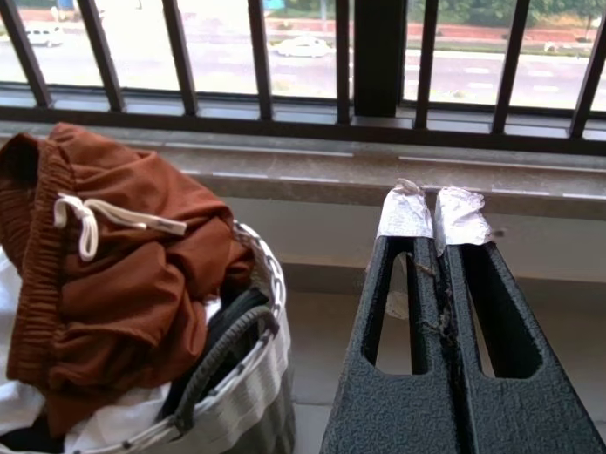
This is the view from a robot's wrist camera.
Splitting the photo down the middle, which half would be safe to throw away if the white drawstring is needed, left or right?
right

If only the left half of the picture were kept, would the white drawstring be cropped out?
no

If you kept only the pixel columns with index above width / 2, would the rust-brown garment seen at x=111, y=312 still be visible?
no

